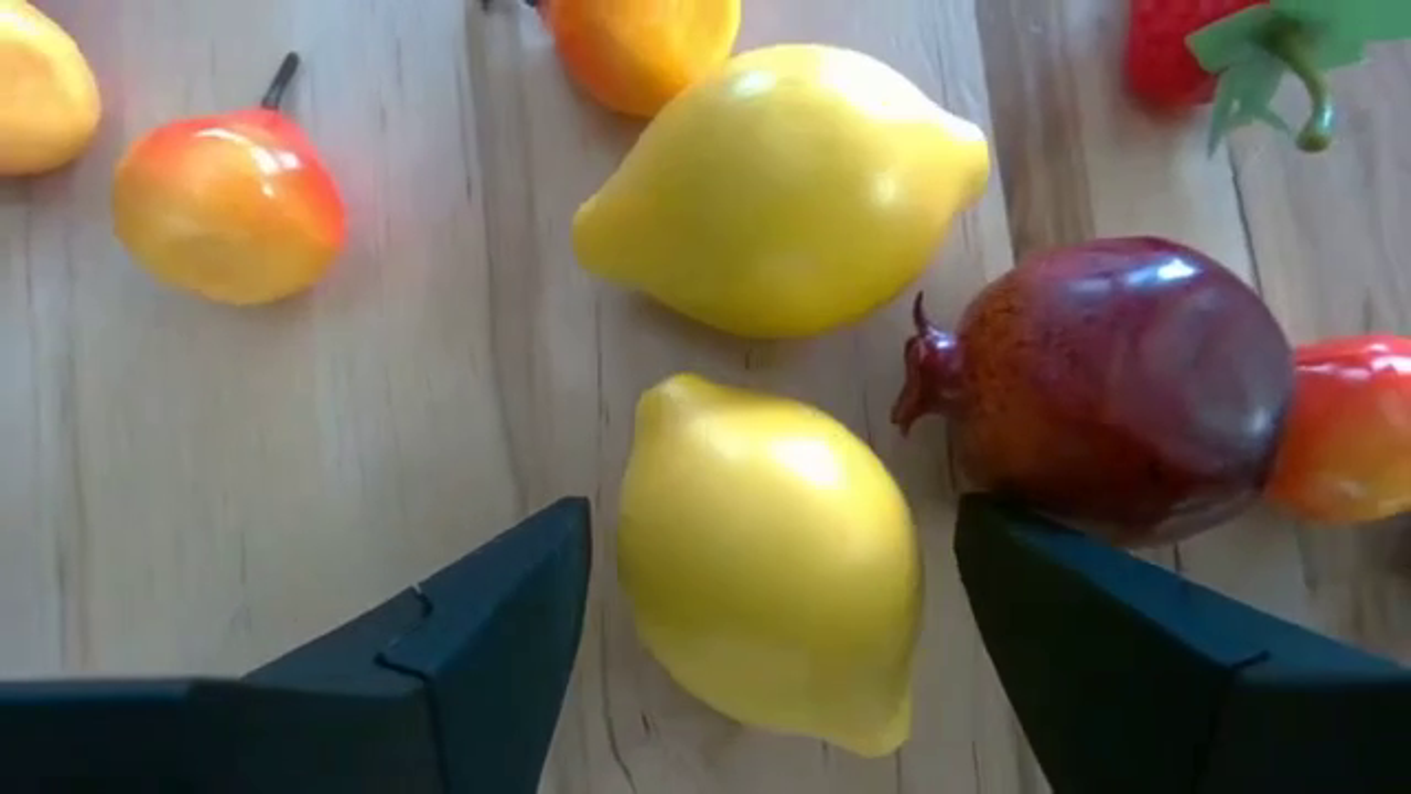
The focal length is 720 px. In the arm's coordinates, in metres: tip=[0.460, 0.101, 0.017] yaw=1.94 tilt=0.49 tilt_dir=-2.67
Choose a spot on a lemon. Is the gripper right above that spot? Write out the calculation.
Lemon: pixel (768, 559)
Where the gripper would land: (788, 517)
Offset right in the image ~ -0.004 m
Offset up in the image ~ -0.004 m
Image right, in the arm's axes = (cos(yaw), sin(yaw)) = (cos(1.94), sin(1.94)) = (-0.361, 0.933)
Image up, in the arm's axes = (-sin(yaw), cos(yaw)) = (-0.933, -0.361)
Move = offset right * image right + offset up * image up = -0.004 * (-0.361, 0.933) + (-0.004) * (-0.933, -0.361) = (0.005, -0.002) m
New position = tip + move = (0.460, 0.101) + (0.005, -0.002) = (0.465, 0.099) m
Distance to move = sqrt(0.005**2 + (-0.002)**2) = 0.005 m
Lined up (within 0.02 m)? 0.005 < 0.02, so yes
